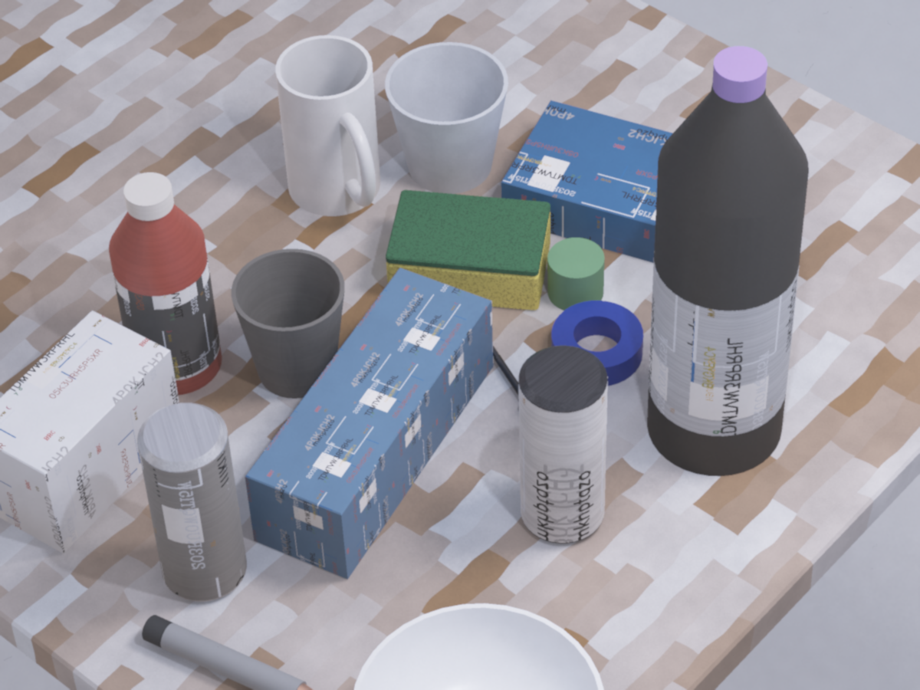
the mug near (329, 125) z-depth	1.71 metres
distance camera to the spot at (702, 47)	1.89 metres
3D dist the spot at (702, 47) to the can near (563, 443)	0.50 metres
the box near (370, 422) ↔ the sponge near (474, 244) distance	0.19 metres
the spot at (90, 655) depth from viewpoint	1.52 metres
depth of the box near (370, 422)	1.56 metres
